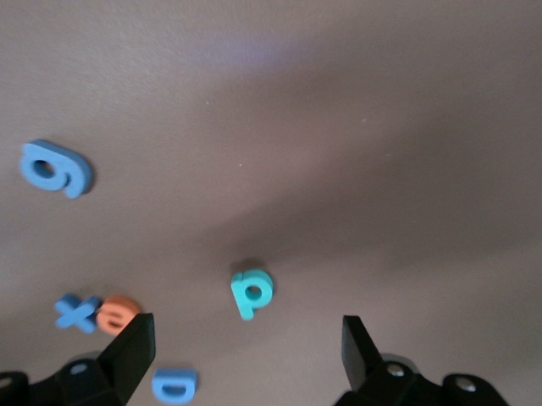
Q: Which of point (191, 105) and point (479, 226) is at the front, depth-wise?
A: Point (191, 105).
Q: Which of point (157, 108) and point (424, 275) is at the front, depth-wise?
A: Point (157, 108).
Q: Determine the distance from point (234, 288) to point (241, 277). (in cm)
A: 0.8 cm.
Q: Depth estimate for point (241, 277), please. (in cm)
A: 20.5 cm.
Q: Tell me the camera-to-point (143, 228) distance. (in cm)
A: 19.6 cm.
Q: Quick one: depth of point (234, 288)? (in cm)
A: 20.5 cm.
